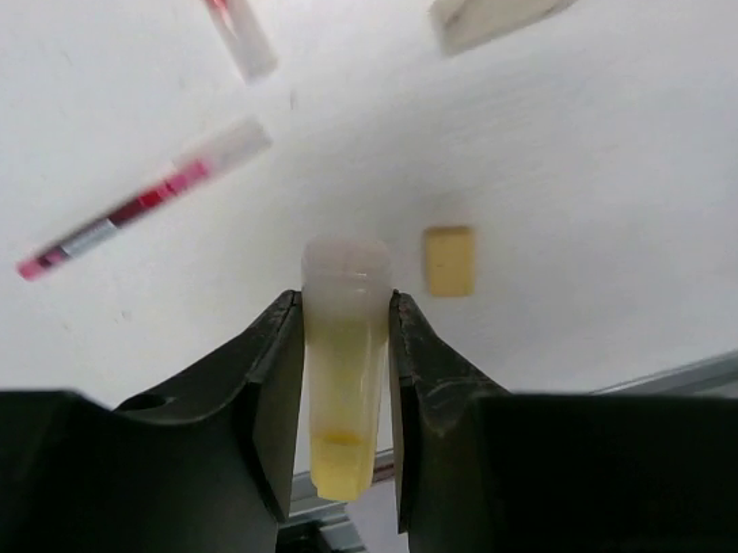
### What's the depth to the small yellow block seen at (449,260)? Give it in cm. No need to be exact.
25

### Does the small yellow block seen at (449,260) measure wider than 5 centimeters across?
no

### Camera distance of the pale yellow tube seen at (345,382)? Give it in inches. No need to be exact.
6

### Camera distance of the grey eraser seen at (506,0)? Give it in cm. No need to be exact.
21

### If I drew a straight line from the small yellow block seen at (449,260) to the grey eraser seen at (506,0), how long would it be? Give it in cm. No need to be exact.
11

